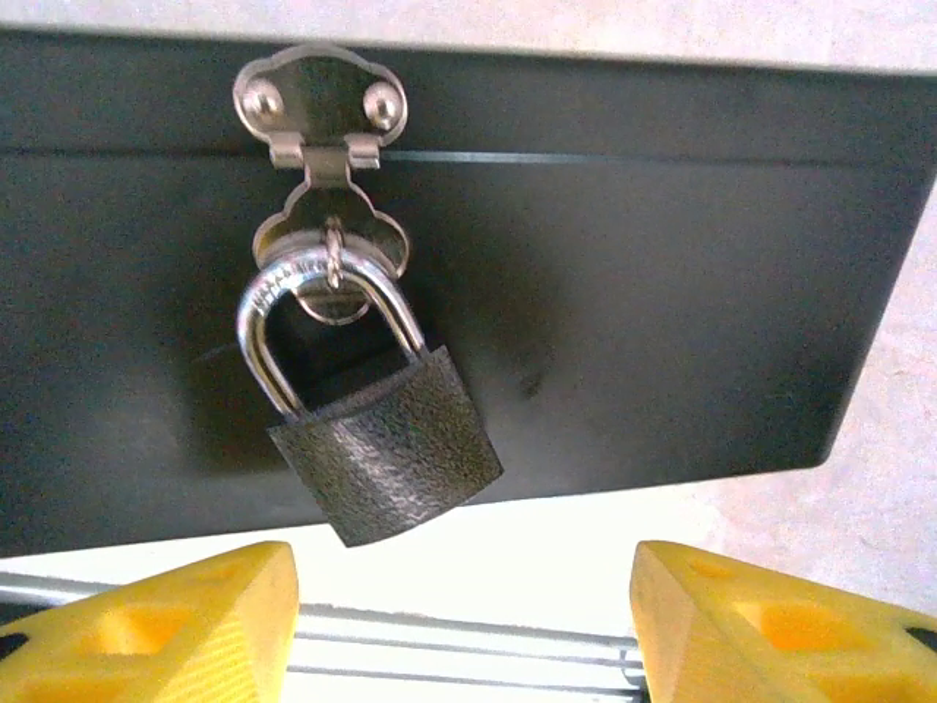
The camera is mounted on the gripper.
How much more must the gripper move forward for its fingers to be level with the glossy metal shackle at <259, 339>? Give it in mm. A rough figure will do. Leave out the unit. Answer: 11
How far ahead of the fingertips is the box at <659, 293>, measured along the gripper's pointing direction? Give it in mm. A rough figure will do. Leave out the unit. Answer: 31
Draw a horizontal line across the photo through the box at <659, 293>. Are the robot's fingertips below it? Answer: yes
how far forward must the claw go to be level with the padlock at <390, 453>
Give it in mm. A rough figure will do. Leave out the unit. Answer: 9
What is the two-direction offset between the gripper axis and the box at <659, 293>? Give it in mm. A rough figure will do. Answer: right by 36 / up by 36
